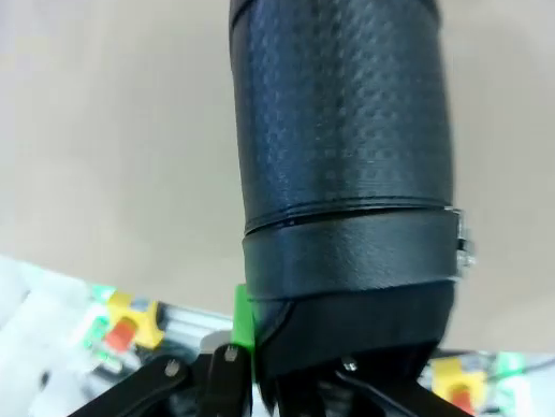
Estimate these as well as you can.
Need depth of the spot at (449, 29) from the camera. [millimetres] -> 206 millimetres.
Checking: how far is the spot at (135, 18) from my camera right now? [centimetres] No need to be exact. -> 24 centimetres.
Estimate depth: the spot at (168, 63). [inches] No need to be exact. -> 10 inches.
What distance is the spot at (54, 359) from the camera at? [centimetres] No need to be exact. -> 50 centimetres.
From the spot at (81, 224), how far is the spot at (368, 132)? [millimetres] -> 336 millimetres.
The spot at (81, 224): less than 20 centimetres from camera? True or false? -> False.
